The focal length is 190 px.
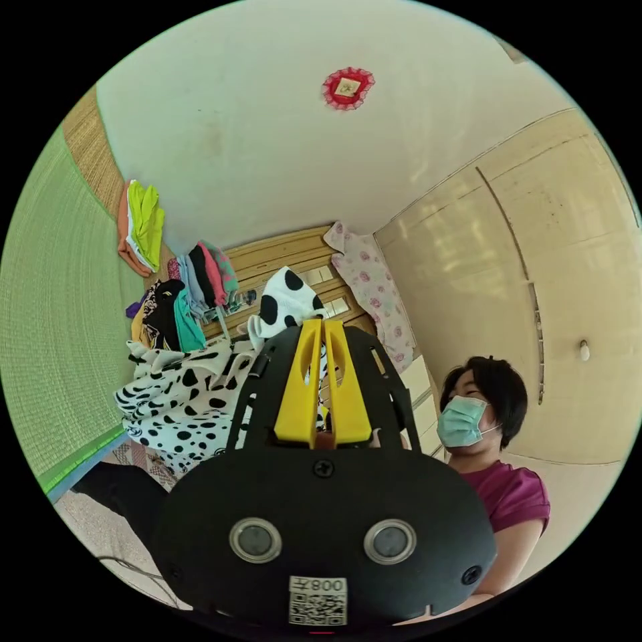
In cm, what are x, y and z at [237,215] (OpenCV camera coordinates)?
(-57.6, -75.4, 104.9)

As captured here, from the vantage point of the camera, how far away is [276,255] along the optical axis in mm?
1490

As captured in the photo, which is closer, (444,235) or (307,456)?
(307,456)

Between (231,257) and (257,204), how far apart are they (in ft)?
1.672

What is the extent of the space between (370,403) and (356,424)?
0.011 m

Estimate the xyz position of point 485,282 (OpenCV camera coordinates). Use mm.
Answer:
(1621, -457, 1426)

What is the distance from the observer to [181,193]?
62.0 centimetres

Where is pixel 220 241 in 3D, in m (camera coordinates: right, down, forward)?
(-0.793, -0.669, 1.224)

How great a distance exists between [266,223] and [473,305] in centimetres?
217.6

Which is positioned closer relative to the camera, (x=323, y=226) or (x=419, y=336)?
(x=323, y=226)

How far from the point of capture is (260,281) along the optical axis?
1425 millimetres

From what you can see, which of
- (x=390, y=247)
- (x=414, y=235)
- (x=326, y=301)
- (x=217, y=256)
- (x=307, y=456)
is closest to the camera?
(x=307, y=456)

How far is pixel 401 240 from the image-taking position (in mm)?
2150

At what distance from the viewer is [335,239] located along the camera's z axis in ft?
5.380

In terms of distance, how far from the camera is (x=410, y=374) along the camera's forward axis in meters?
1.873

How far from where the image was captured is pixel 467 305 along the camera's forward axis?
1.708m

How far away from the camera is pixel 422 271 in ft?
6.822

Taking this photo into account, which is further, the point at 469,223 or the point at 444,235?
the point at 444,235

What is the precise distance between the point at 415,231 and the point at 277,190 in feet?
5.600

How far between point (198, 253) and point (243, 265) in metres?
0.489

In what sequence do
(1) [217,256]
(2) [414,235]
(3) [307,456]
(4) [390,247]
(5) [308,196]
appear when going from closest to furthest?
(3) [307,456], (1) [217,256], (5) [308,196], (2) [414,235], (4) [390,247]

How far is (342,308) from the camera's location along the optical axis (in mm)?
1690

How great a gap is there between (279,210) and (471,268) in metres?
1.881
